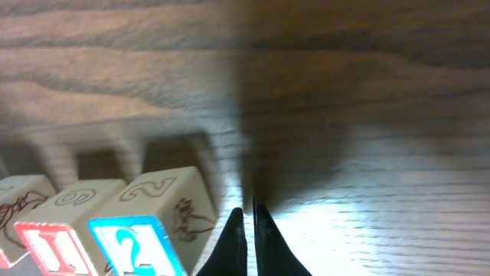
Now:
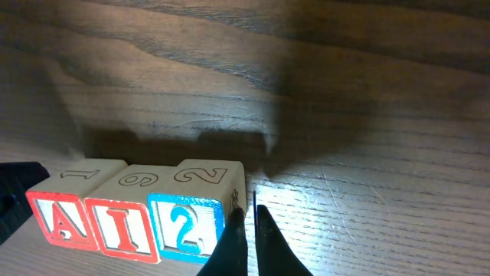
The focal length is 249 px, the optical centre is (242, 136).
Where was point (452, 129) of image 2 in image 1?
[350, 115]
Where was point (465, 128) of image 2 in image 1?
[362, 112]
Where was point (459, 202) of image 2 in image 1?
[381, 190]
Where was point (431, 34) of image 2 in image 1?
[297, 19]
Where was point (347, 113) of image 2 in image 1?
[242, 116]
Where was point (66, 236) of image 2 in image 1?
out of view
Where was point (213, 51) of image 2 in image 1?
[103, 77]
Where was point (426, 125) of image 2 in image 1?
[323, 115]
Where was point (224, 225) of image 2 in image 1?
moved
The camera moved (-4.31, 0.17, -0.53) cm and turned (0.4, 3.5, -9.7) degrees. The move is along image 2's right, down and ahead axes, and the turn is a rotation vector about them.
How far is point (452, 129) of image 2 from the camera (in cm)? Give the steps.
In image 1: (350, 115)
Lens distortion: small
Without the rotation = (350, 115) rotated by (-0.4, -3.5, 9.7) degrees = (334, 134)
Parallax in x = 334 − 452 = -118 px
Pixels from centre = 334 − 242 = 92 px
Depth = (focal length × move right − pixels from centre × move ahead) ÷ parallax = (249 × (-4.31) − 92 × (-0.53)) ÷ (-118) = (-1073.19 − (-48.76)) ÷ (-118) = -1024.43 ÷ (-118) = 8.7 cm
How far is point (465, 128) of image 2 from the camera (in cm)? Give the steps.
In image 1: (362, 112)
Lens distortion: small
Without the rotation = (362, 112) rotated by (-0.4, -3.5, 9.7) degrees = (346, 133)
Parallax in x = 346 − 465 = -119 px
Pixels from centre = 346 − 242 = 104 px
Depth = (focal length × move right − pixels from centre × move ahead) ÷ parallax = (249 × (-4.31) − 104 × (-0.53)) ÷ (-119) = (-1073.19 − (-55.12)) ÷ (-119) = -1018.07 ÷ (-119) = 8.6 cm
